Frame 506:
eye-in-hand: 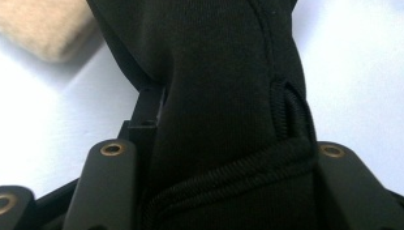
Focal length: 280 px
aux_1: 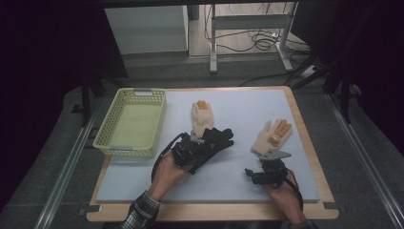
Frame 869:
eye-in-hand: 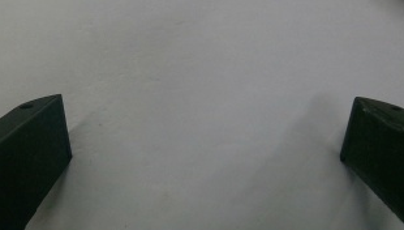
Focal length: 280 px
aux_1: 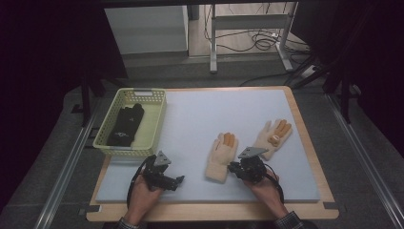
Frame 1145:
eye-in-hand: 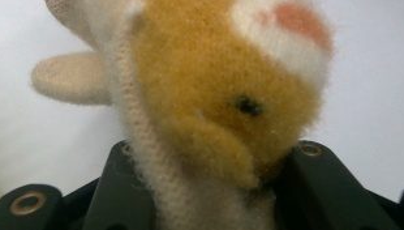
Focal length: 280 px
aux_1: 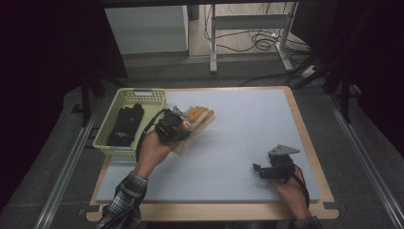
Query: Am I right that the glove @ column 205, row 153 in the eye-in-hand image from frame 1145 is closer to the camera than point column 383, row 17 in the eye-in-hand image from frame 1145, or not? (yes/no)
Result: Yes
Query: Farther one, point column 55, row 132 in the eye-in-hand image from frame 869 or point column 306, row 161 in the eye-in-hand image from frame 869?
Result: Point column 306, row 161 in the eye-in-hand image from frame 869
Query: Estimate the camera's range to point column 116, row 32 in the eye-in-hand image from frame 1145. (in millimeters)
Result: Around 67 mm
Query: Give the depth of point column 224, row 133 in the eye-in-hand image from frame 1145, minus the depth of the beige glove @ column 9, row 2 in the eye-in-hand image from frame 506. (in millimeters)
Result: -81 mm
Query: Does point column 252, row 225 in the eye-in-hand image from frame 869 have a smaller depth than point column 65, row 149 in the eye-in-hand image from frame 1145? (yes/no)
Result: Yes
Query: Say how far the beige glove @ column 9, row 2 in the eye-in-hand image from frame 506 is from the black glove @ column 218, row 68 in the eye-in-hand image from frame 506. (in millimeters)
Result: Around 138 mm
